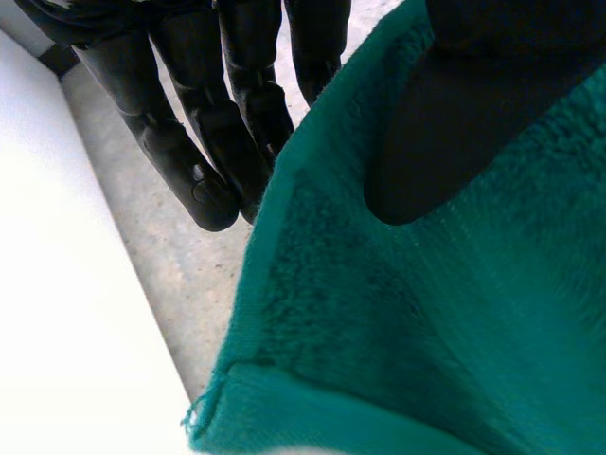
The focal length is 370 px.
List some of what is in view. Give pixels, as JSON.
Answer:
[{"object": "towel", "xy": [426, 332]}]

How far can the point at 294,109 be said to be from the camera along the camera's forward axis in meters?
0.743

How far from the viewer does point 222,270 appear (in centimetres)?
65.4

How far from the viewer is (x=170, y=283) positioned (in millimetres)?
696
